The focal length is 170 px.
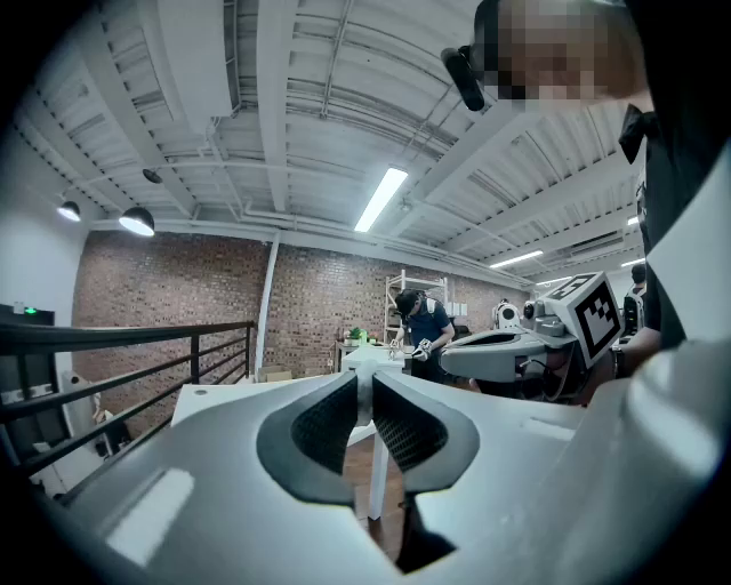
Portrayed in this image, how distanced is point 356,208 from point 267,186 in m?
1.520

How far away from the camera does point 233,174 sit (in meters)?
1.879

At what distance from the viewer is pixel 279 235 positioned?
9.549 ft

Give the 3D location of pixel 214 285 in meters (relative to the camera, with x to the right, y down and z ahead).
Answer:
(-2.746, -0.122, 2.512)

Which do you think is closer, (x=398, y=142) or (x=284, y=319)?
(x=398, y=142)

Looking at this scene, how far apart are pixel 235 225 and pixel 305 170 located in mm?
1871

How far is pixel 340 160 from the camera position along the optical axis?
189.1 centimetres

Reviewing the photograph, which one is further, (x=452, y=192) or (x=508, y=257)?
(x=508, y=257)

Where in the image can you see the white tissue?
[366, 390]

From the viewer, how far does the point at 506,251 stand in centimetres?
359.0

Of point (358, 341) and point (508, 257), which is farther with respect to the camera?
point (508, 257)

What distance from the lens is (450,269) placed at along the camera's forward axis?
3976 millimetres

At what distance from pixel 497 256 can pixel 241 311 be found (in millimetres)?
5904

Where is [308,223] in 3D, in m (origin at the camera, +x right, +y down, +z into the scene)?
(-1.007, -1.207, 2.822)

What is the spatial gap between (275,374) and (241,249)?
2318 millimetres

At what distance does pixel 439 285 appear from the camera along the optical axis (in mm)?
2848

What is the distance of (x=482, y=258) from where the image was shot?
4.150 m

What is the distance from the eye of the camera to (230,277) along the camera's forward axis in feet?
8.659
